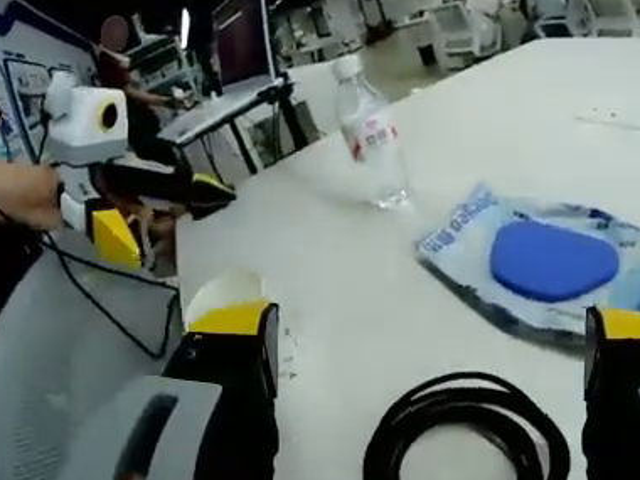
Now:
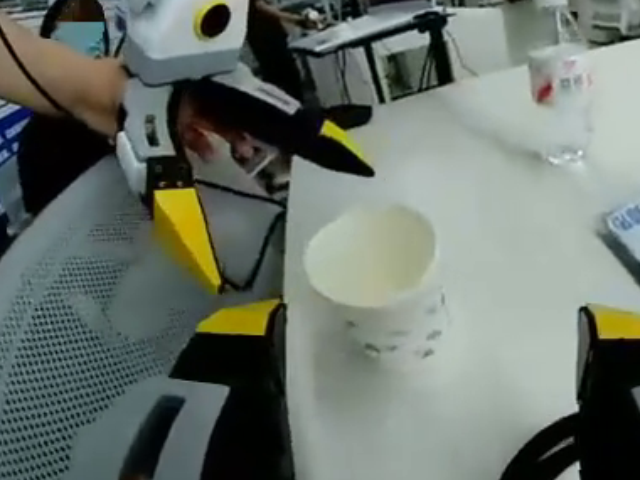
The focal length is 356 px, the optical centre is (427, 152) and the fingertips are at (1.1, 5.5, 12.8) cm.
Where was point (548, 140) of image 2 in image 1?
[372, 189]
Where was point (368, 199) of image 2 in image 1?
[233, 268]
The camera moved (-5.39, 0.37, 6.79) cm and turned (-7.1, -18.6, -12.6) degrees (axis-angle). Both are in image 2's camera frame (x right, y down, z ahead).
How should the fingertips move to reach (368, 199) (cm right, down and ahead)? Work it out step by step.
In image 1: (233, 268)
Lens distortion: too large to triangulate
Depth ≈ 35.8 cm
Right of the camera ≈ -6.1 cm
Down from the camera ≈ 4.8 cm
From the fingertips = (right, down, depth) - fingertips = (-6.1, 4.8, 35.8) - (1.1, 5.5, 12.8) = (-7.2, -0.7, 23.0) cm
Would closing now pinch that exact spot? no
